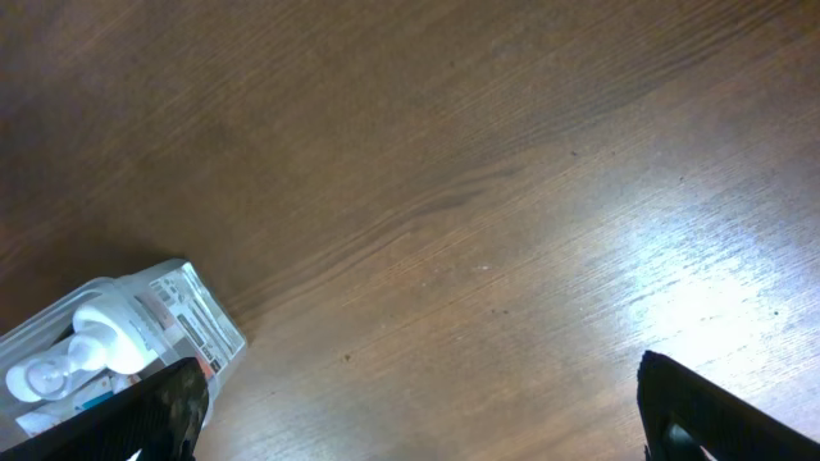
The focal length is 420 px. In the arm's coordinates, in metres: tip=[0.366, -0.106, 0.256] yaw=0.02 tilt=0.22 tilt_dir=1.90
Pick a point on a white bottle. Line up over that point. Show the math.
White bottle: pixel (106, 345)
Spot straight below the gripper: (429, 203)
Error right in the image ≈ -0.219 m
Error up in the image ≈ -0.086 m
Image right, in the arm's axes = (cos(yaw), sin(yaw)) = (cos(0.02), sin(0.02)) = (1.000, 0.020)
Image up, in the arm's axes = (-sin(yaw), cos(yaw)) = (-0.020, 1.000)
Move = error right × image right + error up × image up = -0.219 × (1.000, 0.020) + (-0.086) × (-0.020, 1.000) = (-0.217, -0.090) m
Target = tip + move = (0.366, -0.106) + (-0.217, -0.090) = (0.149, -0.196) m
Length of the move = √((-0.217)² + (-0.090)²) = 0.235 m
Already lined up (within 0.02 m)? 0.235 ≥ 0.02, so no
